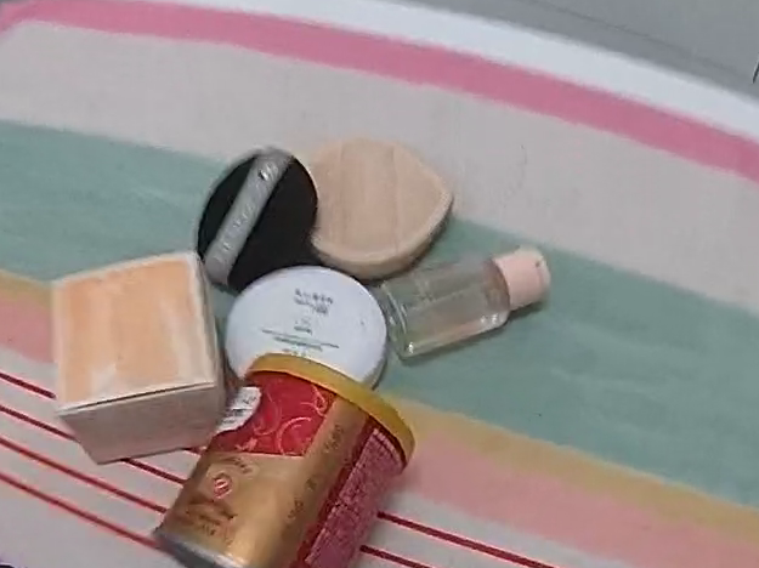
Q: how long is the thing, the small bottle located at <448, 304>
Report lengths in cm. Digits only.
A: 6.2
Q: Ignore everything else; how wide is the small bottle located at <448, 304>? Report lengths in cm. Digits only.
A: 2.7
